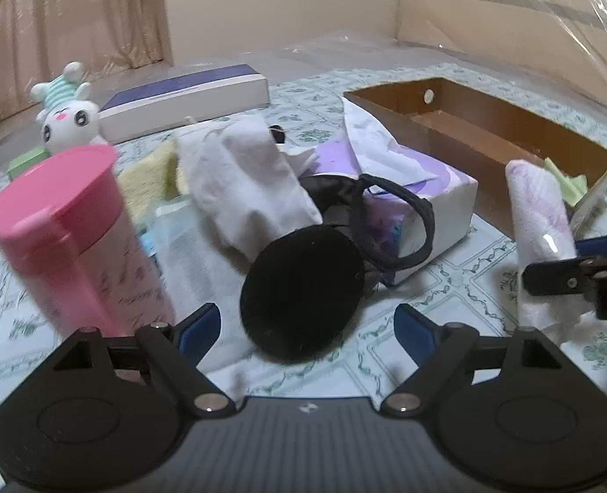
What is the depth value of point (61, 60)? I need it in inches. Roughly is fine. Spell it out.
Fifty-two inches
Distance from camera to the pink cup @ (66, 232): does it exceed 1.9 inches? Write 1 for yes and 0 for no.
1
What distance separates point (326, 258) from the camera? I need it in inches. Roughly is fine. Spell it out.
Seven inches
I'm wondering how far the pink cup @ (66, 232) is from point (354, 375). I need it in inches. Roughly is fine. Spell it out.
Seven inches
